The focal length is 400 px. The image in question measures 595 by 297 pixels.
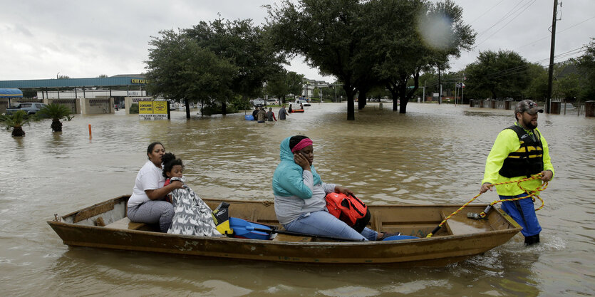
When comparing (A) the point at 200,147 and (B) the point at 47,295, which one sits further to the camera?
(A) the point at 200,147

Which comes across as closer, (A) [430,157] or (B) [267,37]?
(A) [430,157]

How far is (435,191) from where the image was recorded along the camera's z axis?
28.2ft

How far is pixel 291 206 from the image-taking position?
481 centimetres

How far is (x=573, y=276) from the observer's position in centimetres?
461

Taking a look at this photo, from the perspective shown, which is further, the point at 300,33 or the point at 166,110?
the point at 166,110

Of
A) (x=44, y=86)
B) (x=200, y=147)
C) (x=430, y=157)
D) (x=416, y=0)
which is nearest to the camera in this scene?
(x=430, y=157)

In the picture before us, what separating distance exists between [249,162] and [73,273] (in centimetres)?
791

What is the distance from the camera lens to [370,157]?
43.1 feet

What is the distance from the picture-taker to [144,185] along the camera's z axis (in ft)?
17.5

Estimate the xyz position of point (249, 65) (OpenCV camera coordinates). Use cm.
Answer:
(-511, -879, 4166)

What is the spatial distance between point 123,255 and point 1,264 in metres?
1.53

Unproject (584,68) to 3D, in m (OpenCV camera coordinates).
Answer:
(26.80, -7.45, 36.88)

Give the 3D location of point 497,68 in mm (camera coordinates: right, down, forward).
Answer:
(33235, -13413, 65812)

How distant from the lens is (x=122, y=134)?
22.4m

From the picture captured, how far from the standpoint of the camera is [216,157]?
534 inches

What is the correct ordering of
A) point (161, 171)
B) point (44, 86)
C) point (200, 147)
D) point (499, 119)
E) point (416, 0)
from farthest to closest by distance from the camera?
point (44, 86)
point (499, 119)
point (416, 0)
point (200, 147)
point (161, 171)

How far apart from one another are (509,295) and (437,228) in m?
1.15

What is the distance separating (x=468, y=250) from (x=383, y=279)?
1.03 metres

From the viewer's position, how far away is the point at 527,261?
5.00 m

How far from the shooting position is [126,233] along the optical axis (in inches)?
195

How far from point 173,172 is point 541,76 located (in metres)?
72.5

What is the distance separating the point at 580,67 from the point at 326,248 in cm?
4262
